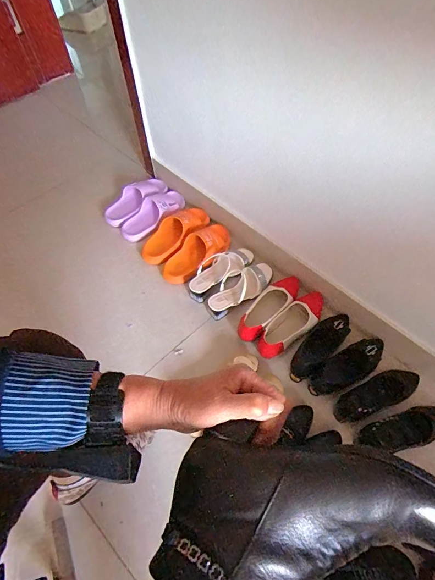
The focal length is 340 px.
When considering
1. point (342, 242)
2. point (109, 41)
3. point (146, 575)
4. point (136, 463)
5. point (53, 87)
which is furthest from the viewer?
point (109, 41)

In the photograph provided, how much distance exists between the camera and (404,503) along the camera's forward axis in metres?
0.24

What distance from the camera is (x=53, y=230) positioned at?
1.28 m

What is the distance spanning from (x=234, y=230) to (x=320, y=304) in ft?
1.43

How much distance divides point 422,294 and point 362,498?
0.92m

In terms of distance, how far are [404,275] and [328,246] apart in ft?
0.80

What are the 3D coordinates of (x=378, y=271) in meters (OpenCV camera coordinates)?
(0.495, -0.053, 1.043)

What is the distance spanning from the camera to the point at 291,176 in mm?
1026

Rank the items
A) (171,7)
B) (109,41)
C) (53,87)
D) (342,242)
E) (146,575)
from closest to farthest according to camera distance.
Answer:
(146,575)
(171,7)
(342,242)
(53,87)
(109,41)

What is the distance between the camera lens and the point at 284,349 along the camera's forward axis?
859mm

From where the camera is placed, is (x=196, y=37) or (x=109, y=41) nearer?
(x=196, y=37)

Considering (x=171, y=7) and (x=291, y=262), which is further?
(x=291, y=262)

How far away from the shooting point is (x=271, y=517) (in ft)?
0.79

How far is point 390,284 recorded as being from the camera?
1.04 m

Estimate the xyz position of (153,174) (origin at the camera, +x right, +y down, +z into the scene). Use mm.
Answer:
(-227, -406, 1254)

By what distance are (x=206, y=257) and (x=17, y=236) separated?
76.4 cm

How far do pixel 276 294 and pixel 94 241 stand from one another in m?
0.68

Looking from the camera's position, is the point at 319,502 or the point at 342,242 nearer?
the point at 319,502

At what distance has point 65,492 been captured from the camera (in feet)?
2.11

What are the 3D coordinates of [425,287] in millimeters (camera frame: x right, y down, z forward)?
(612, -6, 987)

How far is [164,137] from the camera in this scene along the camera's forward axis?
113.8cm

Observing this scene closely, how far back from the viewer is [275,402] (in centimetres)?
29.1

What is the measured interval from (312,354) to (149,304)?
0.48m
